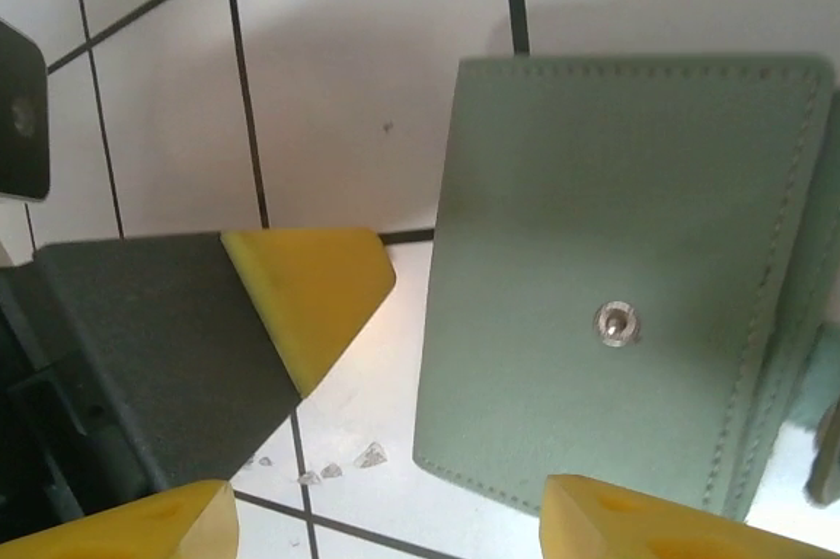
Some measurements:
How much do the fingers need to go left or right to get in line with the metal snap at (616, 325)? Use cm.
right: 4.8 cm
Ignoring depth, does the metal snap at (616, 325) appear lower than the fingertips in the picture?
no
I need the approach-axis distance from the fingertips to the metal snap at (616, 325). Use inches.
around 1.4 in
